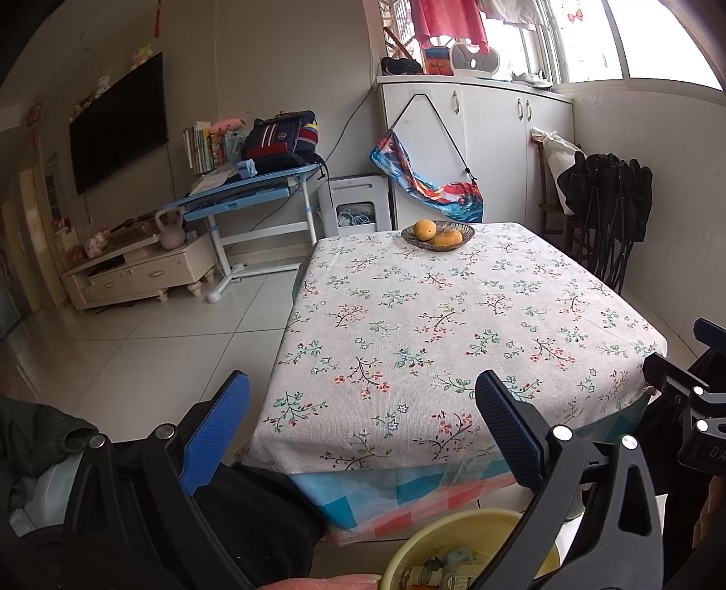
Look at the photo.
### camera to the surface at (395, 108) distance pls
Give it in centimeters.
It's roughly 113.5 centimeters from the lens.

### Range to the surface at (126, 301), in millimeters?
I'd say 1455 millimeters.

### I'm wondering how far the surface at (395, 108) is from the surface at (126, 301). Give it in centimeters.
roughly 207.4 centimeters

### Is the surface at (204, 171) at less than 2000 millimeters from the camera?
yes

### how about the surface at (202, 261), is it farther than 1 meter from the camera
yes

